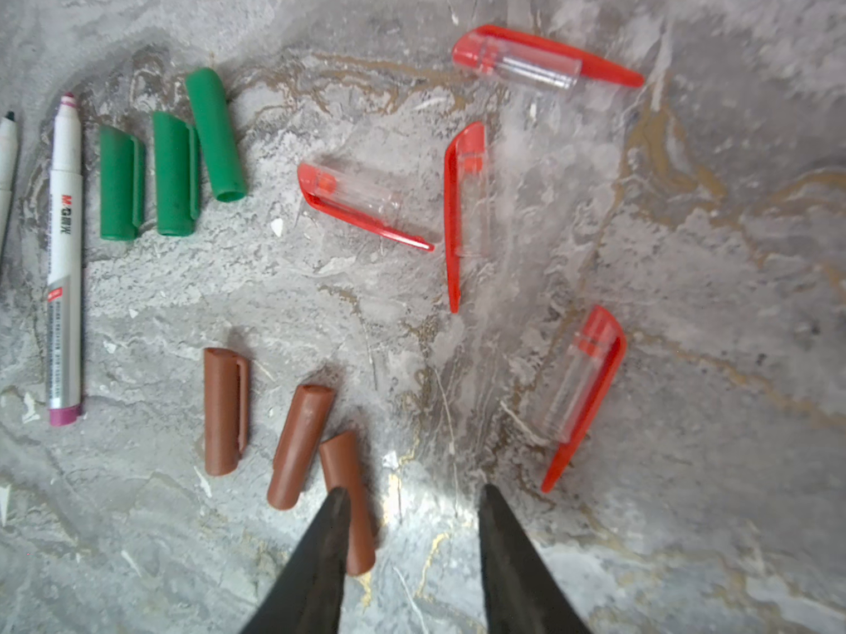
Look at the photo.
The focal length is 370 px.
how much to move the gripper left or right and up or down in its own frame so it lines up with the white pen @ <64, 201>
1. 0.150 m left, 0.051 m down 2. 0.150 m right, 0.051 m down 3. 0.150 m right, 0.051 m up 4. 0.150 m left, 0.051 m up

4. 0.150 m left, 0.051 m up

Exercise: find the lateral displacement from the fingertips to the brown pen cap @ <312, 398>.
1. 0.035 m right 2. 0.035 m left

2. 0.035 m left

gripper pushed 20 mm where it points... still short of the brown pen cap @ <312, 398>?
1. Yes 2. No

1. Yes

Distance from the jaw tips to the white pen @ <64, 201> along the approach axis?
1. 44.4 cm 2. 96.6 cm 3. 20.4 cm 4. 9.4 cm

4. 9.4 cm

